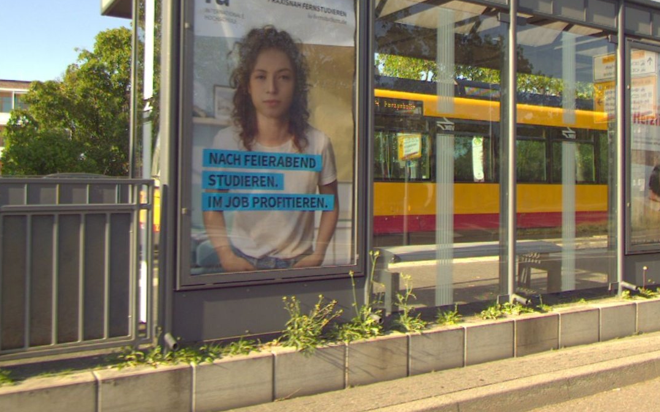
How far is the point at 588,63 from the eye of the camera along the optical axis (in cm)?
2438

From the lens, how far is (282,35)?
368 centimetres

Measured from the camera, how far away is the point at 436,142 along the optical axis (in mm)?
4400

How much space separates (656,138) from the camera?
5.97m

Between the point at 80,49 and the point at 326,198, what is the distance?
112ft

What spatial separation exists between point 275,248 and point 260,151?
0.58 metres

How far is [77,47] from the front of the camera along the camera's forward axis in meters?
33.7

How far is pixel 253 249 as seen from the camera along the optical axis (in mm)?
3644

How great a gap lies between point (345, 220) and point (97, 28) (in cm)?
3173

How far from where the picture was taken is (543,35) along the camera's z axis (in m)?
7.61

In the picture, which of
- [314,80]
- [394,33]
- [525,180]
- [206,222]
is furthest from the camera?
[525,180]

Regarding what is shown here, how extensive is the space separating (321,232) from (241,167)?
67cm

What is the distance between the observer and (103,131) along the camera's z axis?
34.8m

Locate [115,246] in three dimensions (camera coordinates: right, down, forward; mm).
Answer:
(-1154, 210, 3177)

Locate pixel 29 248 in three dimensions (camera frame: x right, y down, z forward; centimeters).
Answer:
(-149, 20, 290)

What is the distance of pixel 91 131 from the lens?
3409 cm

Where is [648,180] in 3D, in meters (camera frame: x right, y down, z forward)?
(2.93, -0.23, 5.84)

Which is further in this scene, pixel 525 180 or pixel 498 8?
pixel 525 180

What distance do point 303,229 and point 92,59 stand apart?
3125cm

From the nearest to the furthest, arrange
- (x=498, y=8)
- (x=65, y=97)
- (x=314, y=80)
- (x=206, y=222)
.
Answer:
(x=206, y=222) < (x=314, y=80) < (x=498, y=8) < (x=65, y=97)

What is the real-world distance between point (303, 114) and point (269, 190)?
1.73ft

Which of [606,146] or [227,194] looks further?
[606,146]

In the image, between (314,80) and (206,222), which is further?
(314,80)
